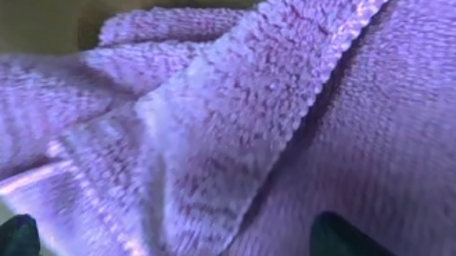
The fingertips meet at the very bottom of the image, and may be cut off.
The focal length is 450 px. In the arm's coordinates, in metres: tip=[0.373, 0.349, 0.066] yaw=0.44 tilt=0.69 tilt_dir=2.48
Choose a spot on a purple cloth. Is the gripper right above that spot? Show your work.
Purple cloth: pixel (343, 100)
Spot straight below the gripper: (191, 238)
Error right in the picture ≈ 0.036 m
Error up in the picture ≈ 0.033 m
Picture right, in the arm's axes = (cos(yaw), sin(yaw)) = (cos(0.44), sin(0.44)) = (0.905, 0.426)
Picture up, in the arm's axes = (-sin(yaw), cos(yaw)) = (-0.426, 0.905)
Move = error right × picture right + error up × picture up = 0.036 × (0.905, 0.426) + 0.033 × (-0.426, 0.905) = (0.019, 0.045) m
Goal = tip + move = (0.373, 0.349) + (0.019, 0.045) = (0.392, 0.394) m
Length of the move = √(0.019² + 0.045²) = 0.049 m
Lined up (within 0.02 m)? 0.049 ≥ 0.02, so no
